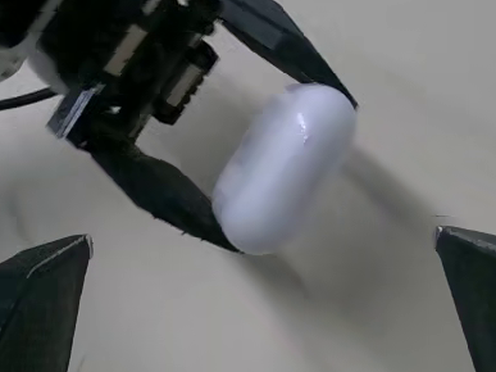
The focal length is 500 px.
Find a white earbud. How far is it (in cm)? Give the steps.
Pixel: (294, 145)
Opposite edges: (235, 245), (329, 88)
Apparent size = √((329 − 235)² + (245 − 88)²) = 183 px
True size ≈ 5.5 cm
Distance from the camera = focal length × true size ÷ apparent size = 500 × 5.5 ÷ 183 = 15.0 cm
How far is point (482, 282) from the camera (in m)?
0.085
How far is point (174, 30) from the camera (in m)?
0.181
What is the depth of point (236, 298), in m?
0.232
